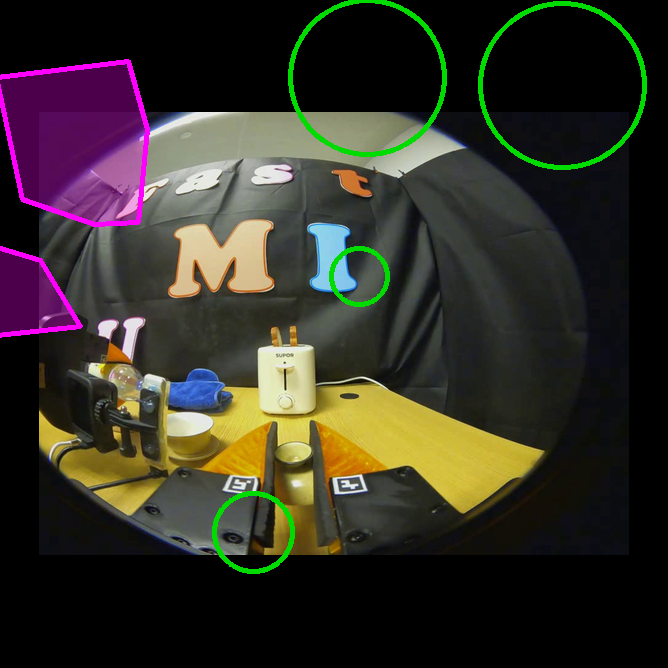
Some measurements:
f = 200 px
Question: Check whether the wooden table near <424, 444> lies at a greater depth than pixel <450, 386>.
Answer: No.

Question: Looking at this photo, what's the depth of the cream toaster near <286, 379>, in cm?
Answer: I'd say 39.2 centimeters.

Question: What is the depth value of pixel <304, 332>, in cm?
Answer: The camera is 65.8 centimeters from pixel <304, 332>.

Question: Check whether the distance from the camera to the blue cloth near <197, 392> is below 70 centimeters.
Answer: Yes.

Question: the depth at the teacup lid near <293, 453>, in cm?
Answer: 10.1 centimeters.

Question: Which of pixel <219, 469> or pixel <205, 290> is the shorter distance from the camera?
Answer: Going with pixel <219, 469>.

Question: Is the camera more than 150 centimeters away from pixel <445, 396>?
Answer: No.

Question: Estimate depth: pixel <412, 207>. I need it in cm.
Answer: Estimated at 73.8 centimeters.

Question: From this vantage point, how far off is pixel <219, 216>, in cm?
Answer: The camera is 55.6 centimeters from pixel <219, 216>.

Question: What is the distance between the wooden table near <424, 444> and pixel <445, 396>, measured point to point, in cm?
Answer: Around 46.6 centimeters.

